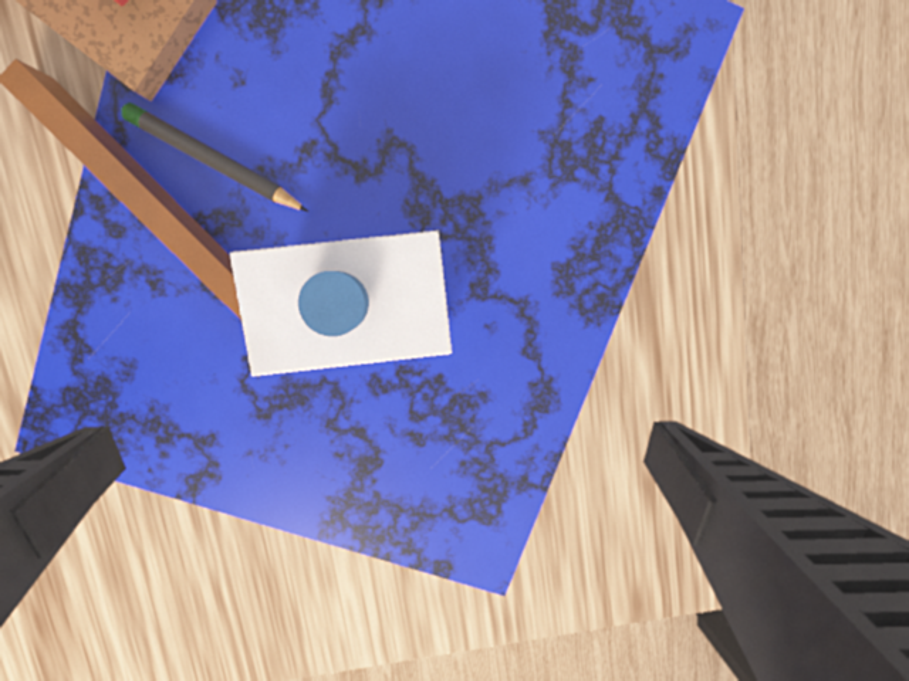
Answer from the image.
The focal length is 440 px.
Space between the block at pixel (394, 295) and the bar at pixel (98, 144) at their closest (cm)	0.7
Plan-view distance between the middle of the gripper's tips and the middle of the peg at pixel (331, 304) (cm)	3.3
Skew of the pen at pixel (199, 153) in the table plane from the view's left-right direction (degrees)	29
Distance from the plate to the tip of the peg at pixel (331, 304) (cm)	1.0
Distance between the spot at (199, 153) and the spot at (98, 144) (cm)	3.8
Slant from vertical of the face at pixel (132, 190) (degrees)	89
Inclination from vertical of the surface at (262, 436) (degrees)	90
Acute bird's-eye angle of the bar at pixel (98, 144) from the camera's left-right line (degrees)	47
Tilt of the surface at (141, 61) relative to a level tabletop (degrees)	0
